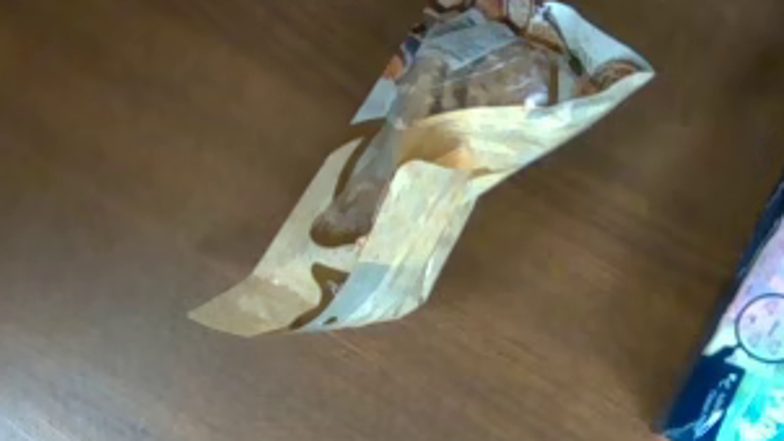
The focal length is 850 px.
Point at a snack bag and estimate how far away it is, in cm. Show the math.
Location: (507, 73)
Edges: (329, 328), (557, 3)
Apparent size = sqrt((557 - 329)^2 + (328 - 3)^2) = 397 px
True size: about 16.5 cm
Distance from the camera = focal length * true size / apparent size = 850 * 16.5 / 397 = 35.3 cm
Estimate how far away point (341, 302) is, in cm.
33.5
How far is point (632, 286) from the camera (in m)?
0.39
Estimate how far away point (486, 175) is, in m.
0.38
